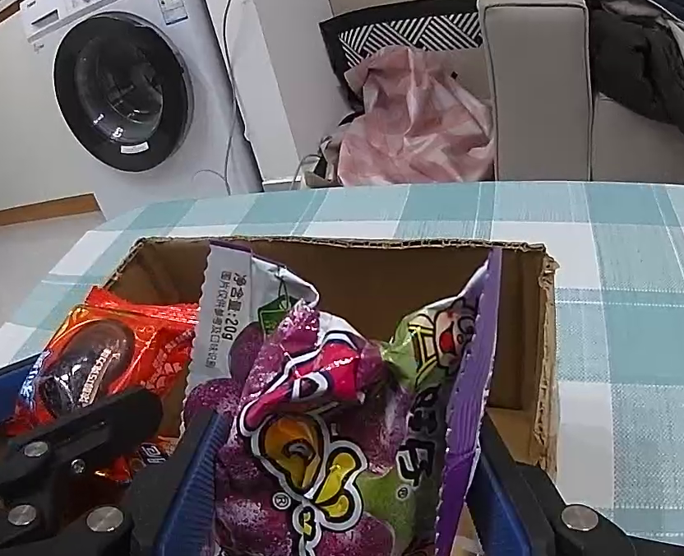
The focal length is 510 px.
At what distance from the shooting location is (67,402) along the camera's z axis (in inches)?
5.62

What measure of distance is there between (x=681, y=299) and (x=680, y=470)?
12.2 cm

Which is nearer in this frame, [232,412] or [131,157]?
[232,412]

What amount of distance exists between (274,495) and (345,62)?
1641 millimetres

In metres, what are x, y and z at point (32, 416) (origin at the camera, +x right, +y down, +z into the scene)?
(-0.108, 0.047, 0.147)

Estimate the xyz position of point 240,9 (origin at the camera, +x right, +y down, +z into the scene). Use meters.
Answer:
(-0.244, -0.650, 1.080)

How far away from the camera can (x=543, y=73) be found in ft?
2.535

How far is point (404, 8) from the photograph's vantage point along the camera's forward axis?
1.432m

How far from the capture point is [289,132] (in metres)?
1.282

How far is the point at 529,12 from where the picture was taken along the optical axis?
2.326 feet

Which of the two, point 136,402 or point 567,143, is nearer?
point 136,402

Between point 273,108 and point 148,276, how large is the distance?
3.602 feet

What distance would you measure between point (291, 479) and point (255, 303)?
1.63 inches

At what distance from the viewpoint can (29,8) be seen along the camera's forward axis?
1.131 m

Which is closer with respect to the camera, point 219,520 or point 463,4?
point 219,520

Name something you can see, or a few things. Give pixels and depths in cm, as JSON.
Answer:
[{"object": "box", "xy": [384, 256], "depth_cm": 19.0}, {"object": "purple snack bag", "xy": [325, 454], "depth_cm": 8.9}]

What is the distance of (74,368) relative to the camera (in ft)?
0.492

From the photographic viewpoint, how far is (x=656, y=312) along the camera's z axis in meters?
0.259
